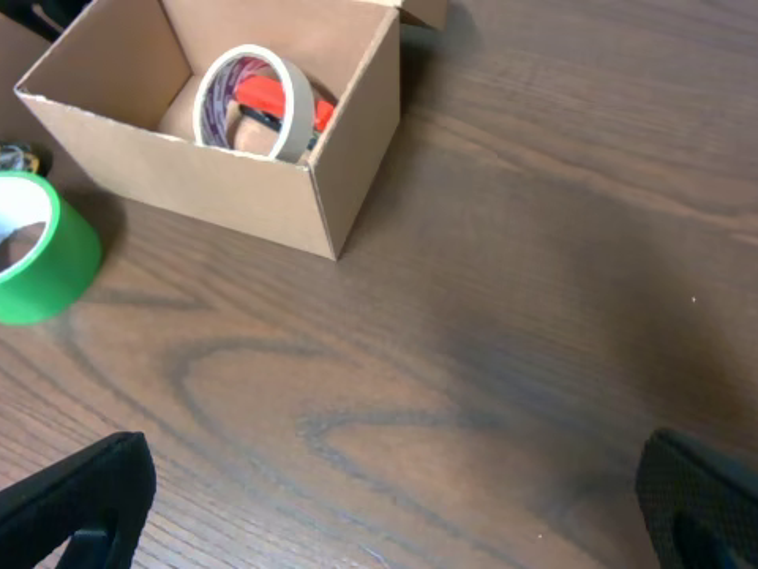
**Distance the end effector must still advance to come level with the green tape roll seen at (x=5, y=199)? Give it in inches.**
10.3 in

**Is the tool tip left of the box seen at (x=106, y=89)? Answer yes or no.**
no

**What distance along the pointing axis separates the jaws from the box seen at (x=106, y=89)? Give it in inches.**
12.0 in

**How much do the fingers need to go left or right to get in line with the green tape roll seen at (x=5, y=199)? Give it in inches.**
left: 10.3 in

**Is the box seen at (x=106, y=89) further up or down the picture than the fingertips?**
up

